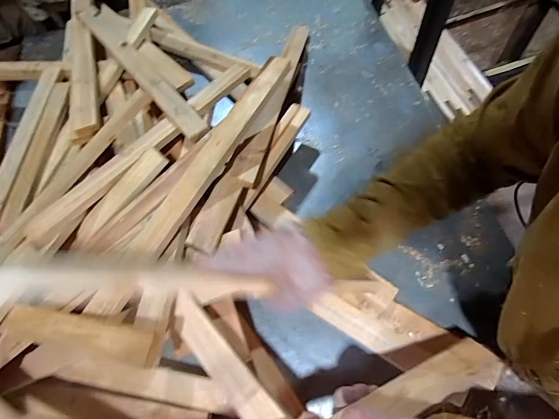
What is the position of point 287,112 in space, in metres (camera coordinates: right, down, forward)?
(0.013, -0.177, 0.593)

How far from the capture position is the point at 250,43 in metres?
0.784

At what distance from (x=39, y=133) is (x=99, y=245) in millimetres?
326

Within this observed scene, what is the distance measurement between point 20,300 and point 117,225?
0.154 metres

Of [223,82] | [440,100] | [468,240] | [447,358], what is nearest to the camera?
[447,358]

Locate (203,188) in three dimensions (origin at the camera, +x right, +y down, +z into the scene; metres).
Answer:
(-0.110, -0.031, 0.459)

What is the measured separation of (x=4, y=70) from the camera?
27.58 inches

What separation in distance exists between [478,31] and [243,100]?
1.731 meters

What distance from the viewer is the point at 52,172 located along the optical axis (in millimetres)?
581

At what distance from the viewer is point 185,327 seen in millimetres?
416

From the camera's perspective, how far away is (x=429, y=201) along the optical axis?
0.333 m

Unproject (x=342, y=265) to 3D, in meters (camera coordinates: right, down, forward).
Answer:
(0.060, 0.055, 0.313)

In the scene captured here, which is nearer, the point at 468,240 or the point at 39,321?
the point at 39,321

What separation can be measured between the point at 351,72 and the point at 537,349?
0.606 meters

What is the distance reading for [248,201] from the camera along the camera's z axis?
54.6cm

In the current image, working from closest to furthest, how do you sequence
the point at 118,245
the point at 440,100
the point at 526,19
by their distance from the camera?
the point at 118,245 → the point at 440,100 → the point at 526,19

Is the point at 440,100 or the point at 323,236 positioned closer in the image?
the point at 323,236

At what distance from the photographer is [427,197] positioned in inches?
13.07

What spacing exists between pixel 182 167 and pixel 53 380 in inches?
14.43

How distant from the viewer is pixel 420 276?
20.20 inches

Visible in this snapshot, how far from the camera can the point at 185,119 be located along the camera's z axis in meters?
0.541

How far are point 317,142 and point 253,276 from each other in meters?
0.388

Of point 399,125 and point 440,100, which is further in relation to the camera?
point 440,100
